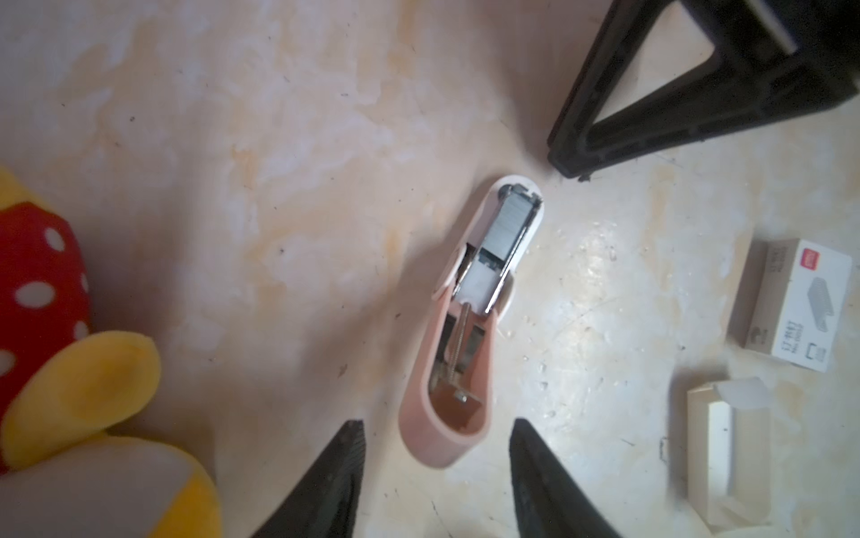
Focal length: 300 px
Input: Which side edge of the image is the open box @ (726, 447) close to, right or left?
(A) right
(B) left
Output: A
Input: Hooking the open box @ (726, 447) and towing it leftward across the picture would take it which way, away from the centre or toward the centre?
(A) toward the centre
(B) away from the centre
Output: A
